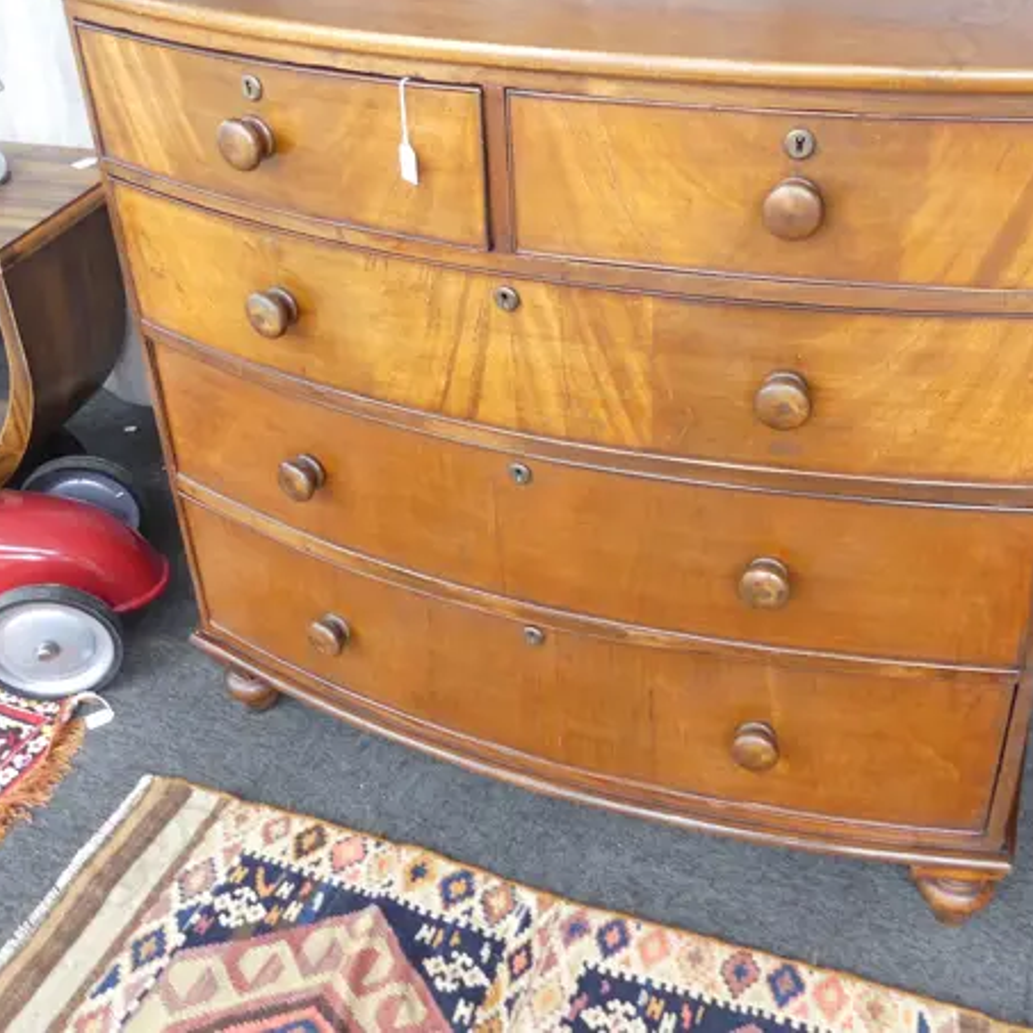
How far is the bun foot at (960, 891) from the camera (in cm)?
160.1
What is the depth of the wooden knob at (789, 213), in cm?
122.5
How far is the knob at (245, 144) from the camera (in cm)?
140.9
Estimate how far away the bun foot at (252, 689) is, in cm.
191.7
